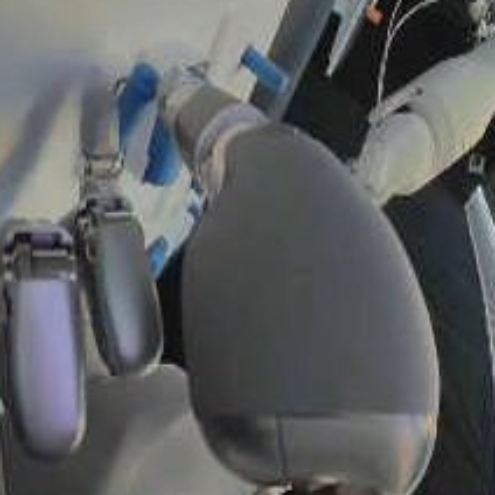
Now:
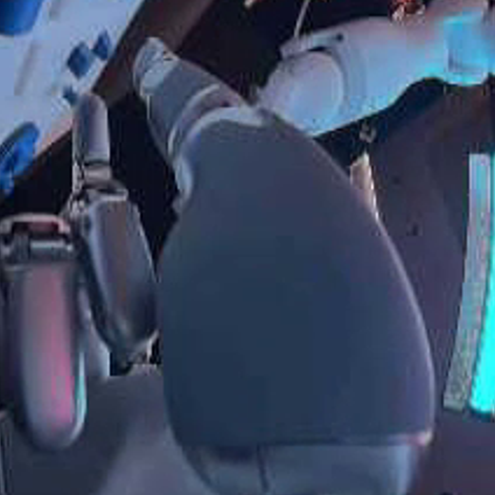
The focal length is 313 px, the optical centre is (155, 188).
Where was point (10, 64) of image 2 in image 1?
[151, 198]
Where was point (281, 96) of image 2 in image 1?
[375, 166]
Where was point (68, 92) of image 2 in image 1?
[193, 209]
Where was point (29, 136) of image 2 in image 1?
[162, 251]
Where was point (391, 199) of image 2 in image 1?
out of view
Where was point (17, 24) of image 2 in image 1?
[168, 177]
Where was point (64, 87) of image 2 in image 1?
[187, 205]
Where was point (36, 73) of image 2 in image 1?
[168, 200]
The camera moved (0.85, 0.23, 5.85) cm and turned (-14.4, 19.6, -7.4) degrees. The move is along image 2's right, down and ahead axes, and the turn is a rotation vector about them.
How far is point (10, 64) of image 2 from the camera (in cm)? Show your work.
Match in image 1: (151, 198)
Lens distortion: too large to triangulate
Estimated depth ≈ 20.3 cm
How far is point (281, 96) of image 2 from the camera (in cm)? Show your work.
Match in image 1: (375, 166)
Lens distortion: too large to triangulate
Estimated depth ≈ 35.0 cm
